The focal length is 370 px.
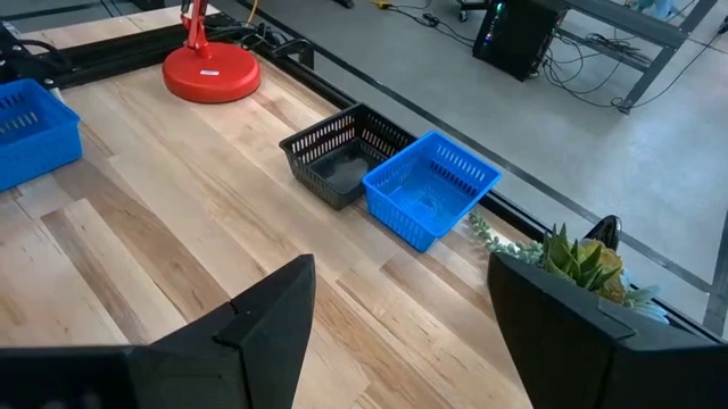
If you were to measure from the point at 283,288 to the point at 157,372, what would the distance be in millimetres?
41

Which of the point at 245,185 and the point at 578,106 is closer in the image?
the point at 245,185

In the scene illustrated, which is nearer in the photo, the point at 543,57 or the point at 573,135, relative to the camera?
the point at 573,135

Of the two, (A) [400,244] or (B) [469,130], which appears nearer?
(A) [400,244]

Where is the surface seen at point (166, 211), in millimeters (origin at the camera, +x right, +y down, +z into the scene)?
(-233, 6, 421)

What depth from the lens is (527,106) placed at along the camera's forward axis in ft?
8.328

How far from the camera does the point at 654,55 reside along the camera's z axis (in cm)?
274.7

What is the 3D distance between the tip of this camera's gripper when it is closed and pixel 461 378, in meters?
0.296

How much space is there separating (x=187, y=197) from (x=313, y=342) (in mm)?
233

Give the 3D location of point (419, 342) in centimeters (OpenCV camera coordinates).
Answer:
(4.8, 13.6, 37.1)

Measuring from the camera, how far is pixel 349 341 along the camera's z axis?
0.360 metres

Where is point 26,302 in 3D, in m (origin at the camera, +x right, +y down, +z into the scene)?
(-0.309, 0.086, 0.331)

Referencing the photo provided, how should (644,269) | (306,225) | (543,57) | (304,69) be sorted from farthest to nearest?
1. (543,57)
2. (644,269)
3. (304,69)
4. (306,225)

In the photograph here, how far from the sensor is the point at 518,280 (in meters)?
0.089

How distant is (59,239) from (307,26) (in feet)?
9.336

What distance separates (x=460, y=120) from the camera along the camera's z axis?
2.303m

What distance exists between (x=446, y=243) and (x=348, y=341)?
175 millimetres

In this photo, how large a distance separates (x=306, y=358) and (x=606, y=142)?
2.660m

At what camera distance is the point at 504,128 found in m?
2.320

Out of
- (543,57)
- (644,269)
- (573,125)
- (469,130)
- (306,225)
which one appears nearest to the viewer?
(306,225)

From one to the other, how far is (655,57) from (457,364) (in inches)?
130.62

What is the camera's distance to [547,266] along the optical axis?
1.102ft

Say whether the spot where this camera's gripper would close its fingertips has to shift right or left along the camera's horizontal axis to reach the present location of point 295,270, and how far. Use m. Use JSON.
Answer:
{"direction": "left", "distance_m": 0.029}

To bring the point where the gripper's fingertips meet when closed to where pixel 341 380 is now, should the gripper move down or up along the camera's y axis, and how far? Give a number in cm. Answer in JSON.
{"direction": "down", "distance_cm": 13.8}

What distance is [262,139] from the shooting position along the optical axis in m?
0.531

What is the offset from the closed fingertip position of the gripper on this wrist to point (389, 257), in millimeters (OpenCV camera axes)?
(11, 40, 322)

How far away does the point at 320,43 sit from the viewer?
8.777ft
